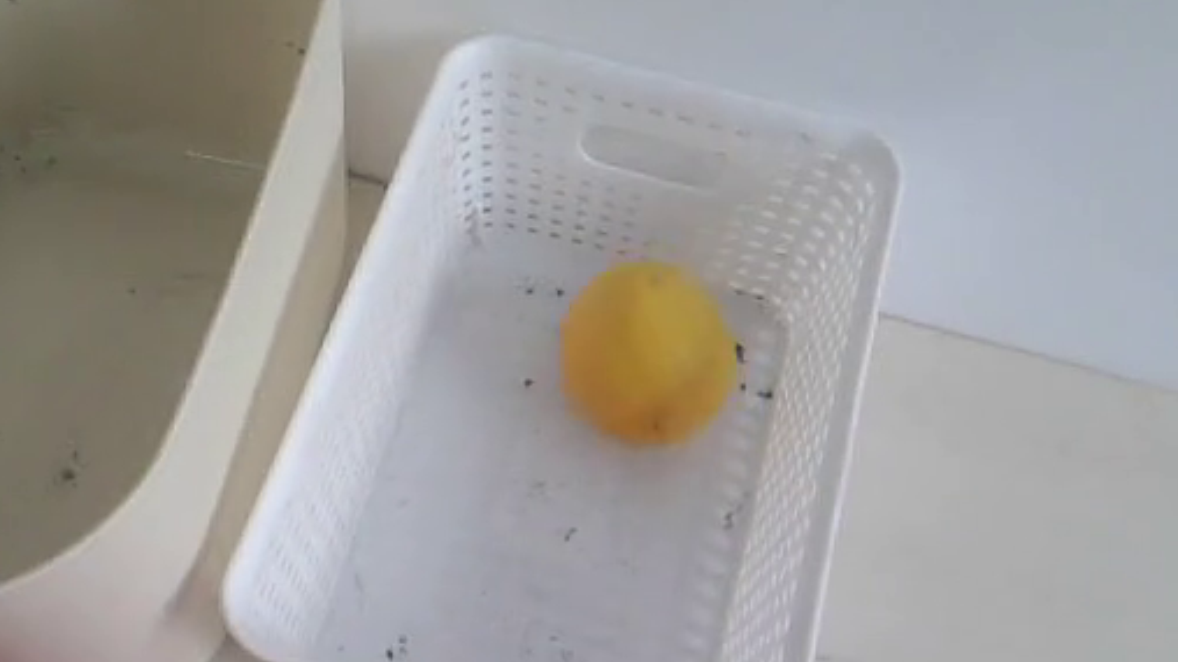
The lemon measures 5.4 cm across.
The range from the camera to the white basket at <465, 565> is 38.0 cm.
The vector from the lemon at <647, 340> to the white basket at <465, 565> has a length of 9.5 cm.
